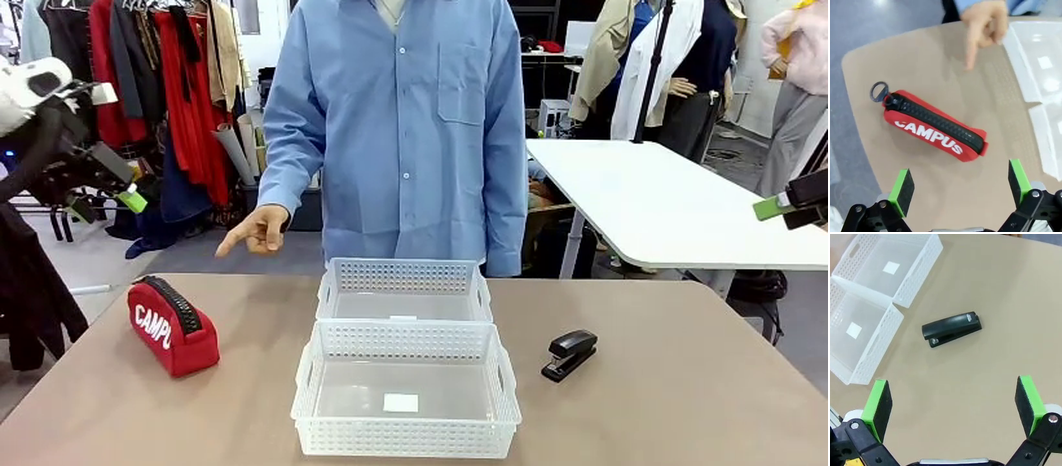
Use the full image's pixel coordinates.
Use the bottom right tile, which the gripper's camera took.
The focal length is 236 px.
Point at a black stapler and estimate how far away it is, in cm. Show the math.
Pixel: (951, 329)
Endpoints: (924, 337), (979, 318)
Apparent size = √((979 - 924)² + (337 - 318)²) = 58 px
True size ≈ 11.5 cm
Distance = focal length · true size / apparent size = 236 · 11.5 / 58 = 46.8 cm
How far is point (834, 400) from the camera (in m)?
0.558
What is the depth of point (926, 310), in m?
0.557
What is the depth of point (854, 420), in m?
0.095
